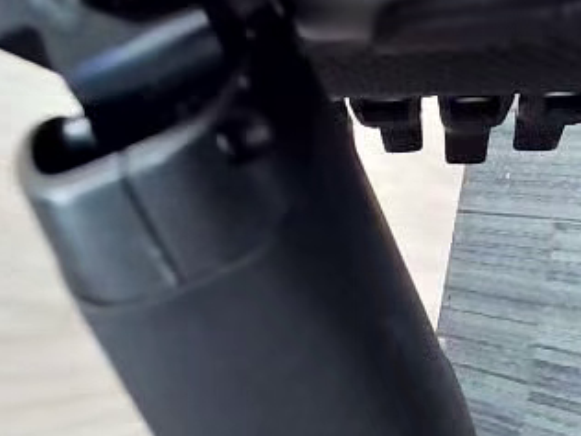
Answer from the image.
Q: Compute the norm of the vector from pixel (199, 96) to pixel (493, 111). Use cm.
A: Approximately 7.0 cm.
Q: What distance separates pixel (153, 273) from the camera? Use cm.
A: It's 5.1 cm away.
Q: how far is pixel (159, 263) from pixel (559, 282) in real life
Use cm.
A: roughly 59.3 cm
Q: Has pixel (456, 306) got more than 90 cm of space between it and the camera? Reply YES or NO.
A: NO
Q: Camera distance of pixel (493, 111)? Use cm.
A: 10.3 cm or so.
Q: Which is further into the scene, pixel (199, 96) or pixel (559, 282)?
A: Pixel (559, 282).
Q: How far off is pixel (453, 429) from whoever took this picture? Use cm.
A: Maybe 6.7 cm.
